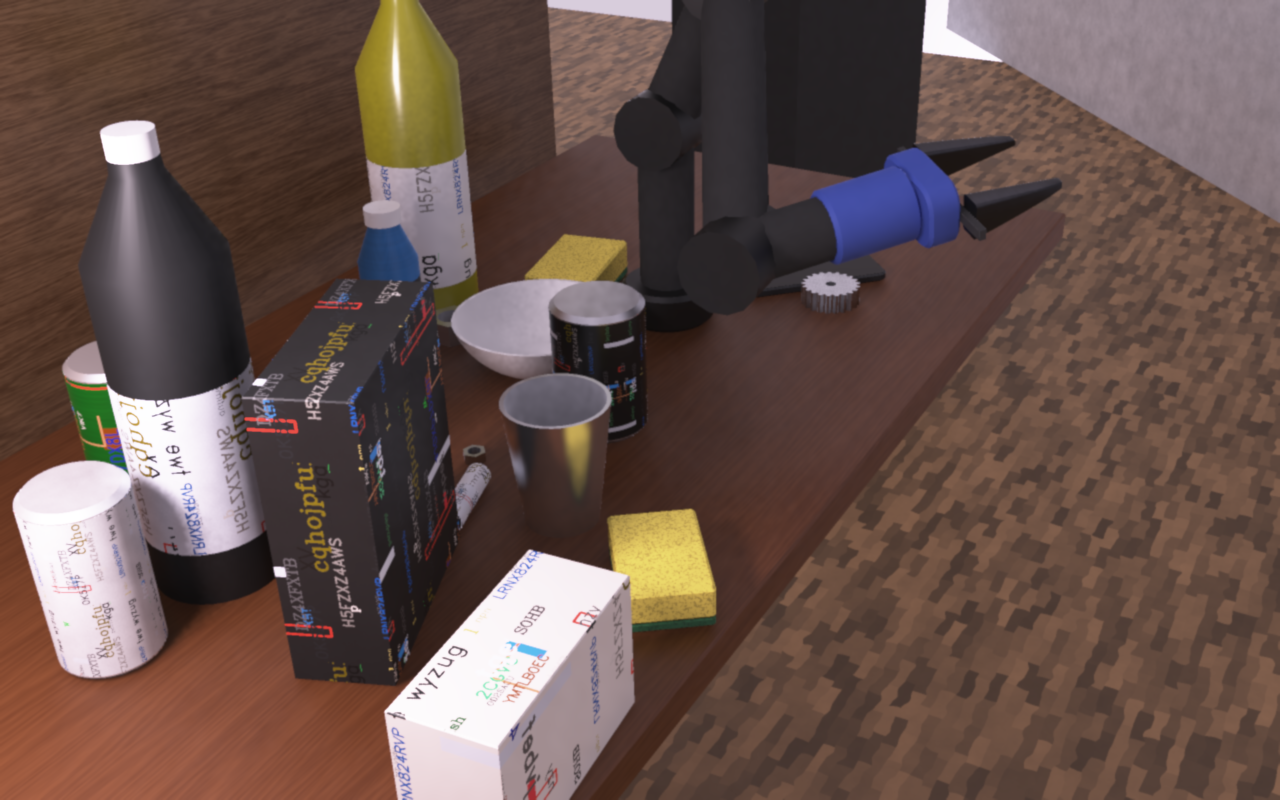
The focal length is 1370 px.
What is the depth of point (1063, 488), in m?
2.70
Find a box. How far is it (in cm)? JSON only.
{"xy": [520, 689], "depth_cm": 68.5}
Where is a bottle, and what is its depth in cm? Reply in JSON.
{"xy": [176, 374], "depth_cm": 82.2}
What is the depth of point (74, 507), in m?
0.79
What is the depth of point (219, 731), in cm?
79.9
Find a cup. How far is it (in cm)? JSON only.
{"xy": [558, 453], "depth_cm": 91.6}
